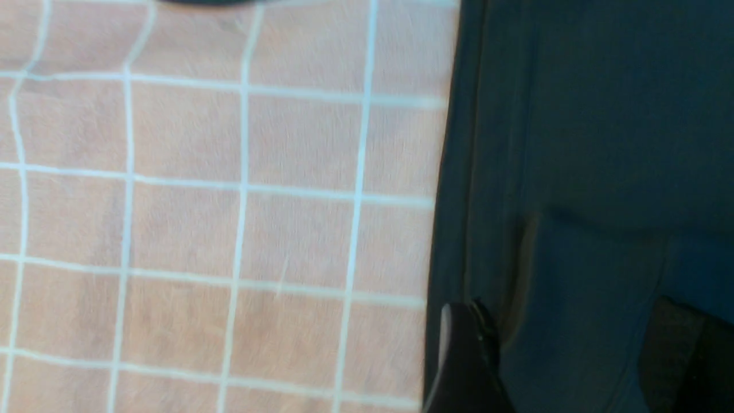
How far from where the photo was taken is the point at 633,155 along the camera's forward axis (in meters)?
0.20

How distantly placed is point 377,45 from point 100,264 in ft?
0.48

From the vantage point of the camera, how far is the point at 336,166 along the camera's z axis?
0.21 meters

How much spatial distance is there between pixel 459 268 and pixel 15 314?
0.19 meters

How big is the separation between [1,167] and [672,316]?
251mm

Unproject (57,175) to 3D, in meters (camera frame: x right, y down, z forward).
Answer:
(-0.131, -0.016, 0.220)

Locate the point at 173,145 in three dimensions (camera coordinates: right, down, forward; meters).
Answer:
(-0.081, -0.028, 0.215)

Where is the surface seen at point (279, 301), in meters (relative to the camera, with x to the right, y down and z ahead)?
(-0.037, 0.037, 0.215)

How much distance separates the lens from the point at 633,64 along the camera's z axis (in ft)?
0.66

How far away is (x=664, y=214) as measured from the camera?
20.2 centimetres

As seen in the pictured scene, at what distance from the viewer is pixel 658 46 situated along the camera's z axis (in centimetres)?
19.9

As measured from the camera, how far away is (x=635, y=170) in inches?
7.96

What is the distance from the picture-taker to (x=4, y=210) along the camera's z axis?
22.2 centimetres

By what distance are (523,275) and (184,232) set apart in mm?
140

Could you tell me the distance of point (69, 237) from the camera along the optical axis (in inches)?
8.69

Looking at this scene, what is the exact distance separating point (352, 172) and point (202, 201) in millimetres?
64

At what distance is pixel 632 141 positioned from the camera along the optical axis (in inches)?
7.94

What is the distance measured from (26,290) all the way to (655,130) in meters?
0.27
